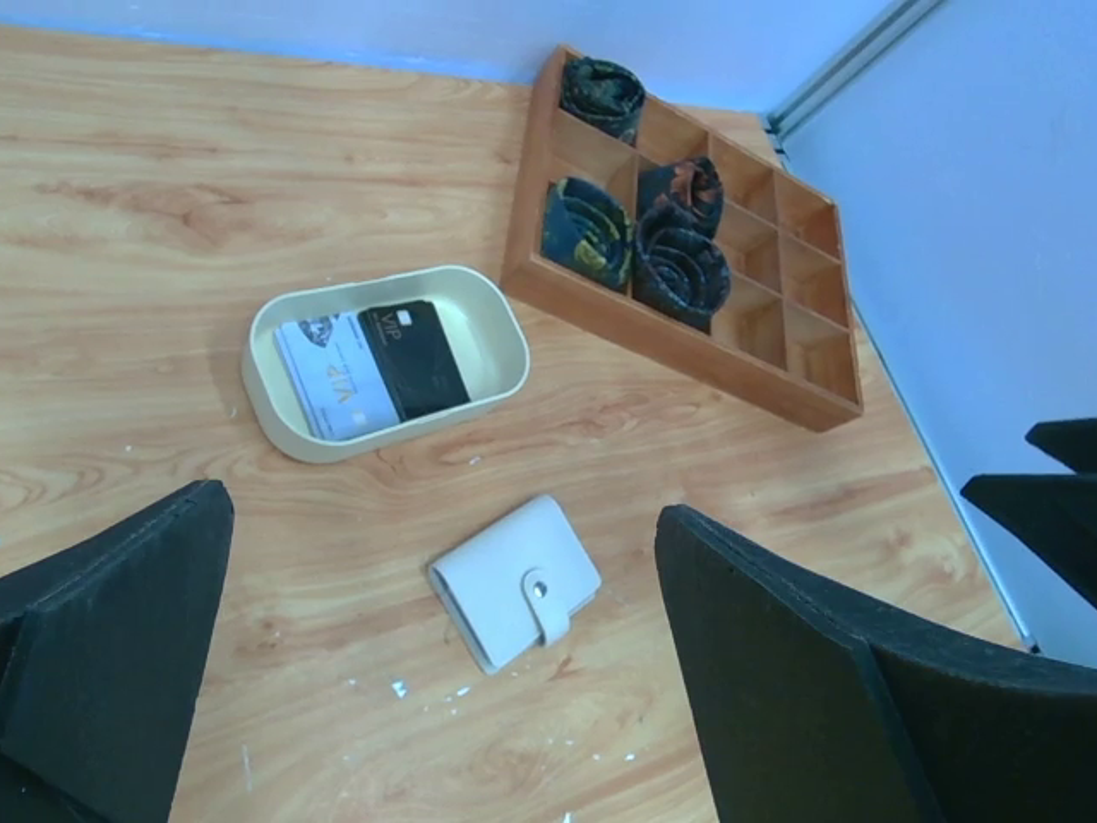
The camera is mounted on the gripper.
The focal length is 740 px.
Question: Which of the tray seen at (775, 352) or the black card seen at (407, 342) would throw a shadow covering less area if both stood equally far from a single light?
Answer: the black card

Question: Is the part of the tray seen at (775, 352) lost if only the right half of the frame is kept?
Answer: no

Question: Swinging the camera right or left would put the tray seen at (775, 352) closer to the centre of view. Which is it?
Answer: right

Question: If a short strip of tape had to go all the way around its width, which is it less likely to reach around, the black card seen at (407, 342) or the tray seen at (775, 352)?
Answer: the tray

